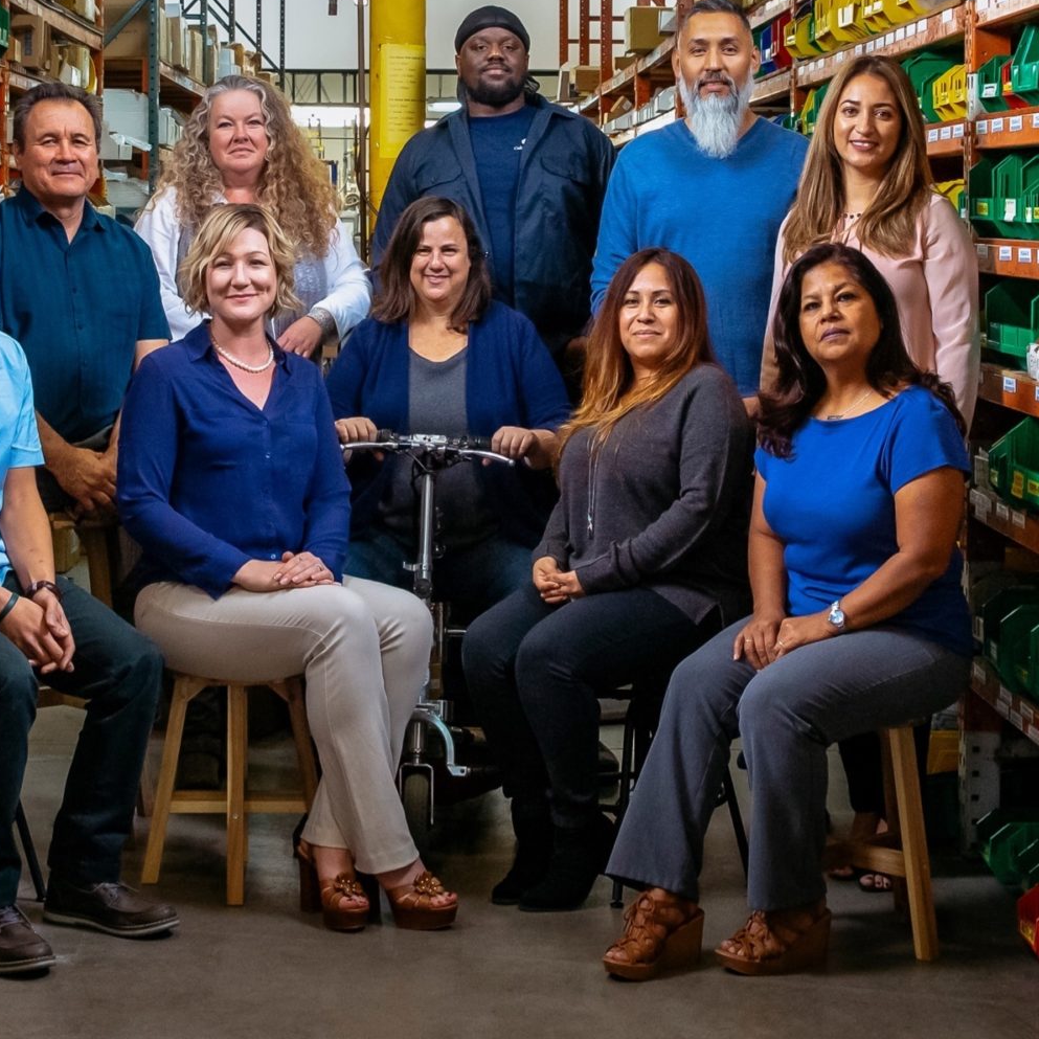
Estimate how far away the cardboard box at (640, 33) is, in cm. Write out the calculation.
Opposite edges: (643, 5), (643, 54)
Real size: about 30.7 cm
Apparent size = 54 - 5 = 49 px
Focal length: about 1670 px
Distance from the camera = focal length * real size / apparent size = 1670 * 30.7 / 49 = 1046.3 cm
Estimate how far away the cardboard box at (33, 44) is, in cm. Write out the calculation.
Opposite edges: (30, 14), (30, 72)
Real size: about 27.7 cm
Apparent size = 72 - 14 = 58 px
Distance from the camera = focal length * real size / apparent size = 1670 * 27.7 / 58 = 797.6 cm
